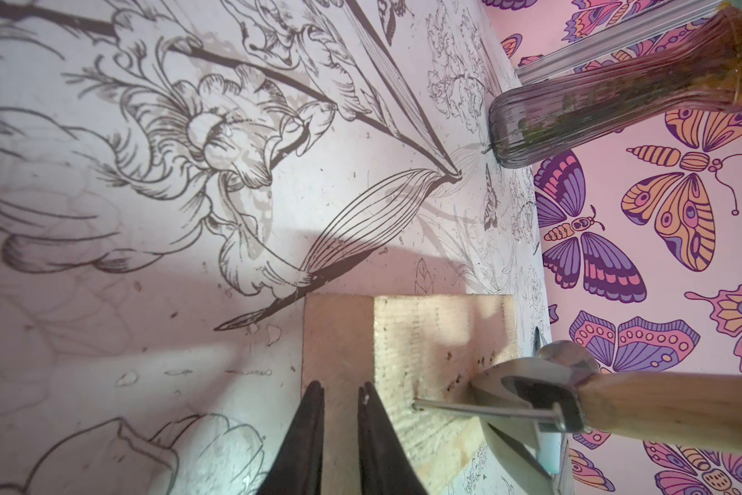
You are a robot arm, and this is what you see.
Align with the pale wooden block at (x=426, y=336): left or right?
Right
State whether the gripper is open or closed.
Open, at least partly
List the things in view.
A pale wooden block, a metal tool with a wooden handle, a glass bottle or vase, dark gripper fingers, a white floral-patterned surface and a pink butterfly-patterned surface are in view.
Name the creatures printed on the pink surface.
Butterflies and moths
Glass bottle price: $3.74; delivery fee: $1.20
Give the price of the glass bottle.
The glass bottle's price is $3.74.
